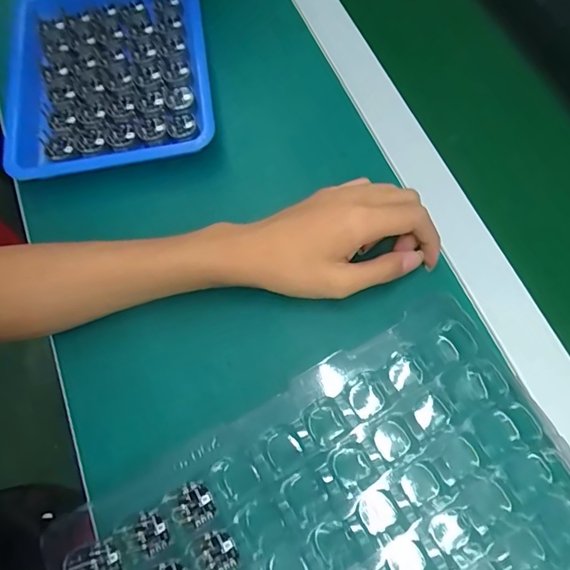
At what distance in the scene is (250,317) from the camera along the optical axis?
345 millimetres

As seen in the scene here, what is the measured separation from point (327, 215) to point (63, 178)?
0.23 metres

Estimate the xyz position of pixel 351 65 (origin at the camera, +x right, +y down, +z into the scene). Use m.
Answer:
(0.120, -0.398, 0.847)

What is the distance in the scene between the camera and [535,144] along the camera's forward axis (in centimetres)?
37.6

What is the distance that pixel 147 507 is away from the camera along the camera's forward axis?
0.29 m

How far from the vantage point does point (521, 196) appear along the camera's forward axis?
392 millimetres

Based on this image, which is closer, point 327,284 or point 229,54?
point 327,284

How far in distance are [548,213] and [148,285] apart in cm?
33.3

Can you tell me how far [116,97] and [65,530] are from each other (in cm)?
33.4

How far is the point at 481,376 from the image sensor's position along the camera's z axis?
311mm

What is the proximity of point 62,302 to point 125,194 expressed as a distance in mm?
130

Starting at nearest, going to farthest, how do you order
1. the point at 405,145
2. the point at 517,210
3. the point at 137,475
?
the point at 137,475, the point at 517,210, the point at 405,145

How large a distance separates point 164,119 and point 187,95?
0.099 ft

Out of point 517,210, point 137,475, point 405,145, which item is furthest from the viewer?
point 405,145

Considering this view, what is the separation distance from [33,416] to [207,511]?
984 millimetres

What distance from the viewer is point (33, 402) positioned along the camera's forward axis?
1.10 meters

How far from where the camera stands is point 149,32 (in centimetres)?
43.1

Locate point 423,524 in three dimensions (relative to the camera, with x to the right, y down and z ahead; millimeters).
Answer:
(81, 140, 270)

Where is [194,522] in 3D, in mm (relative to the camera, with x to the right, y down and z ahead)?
(-56, 148, 295)

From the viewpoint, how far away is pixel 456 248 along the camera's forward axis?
0.96 m

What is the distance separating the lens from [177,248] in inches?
12.63

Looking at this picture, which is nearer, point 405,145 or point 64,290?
point 64,290

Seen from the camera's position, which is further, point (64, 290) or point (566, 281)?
point (566, 281)
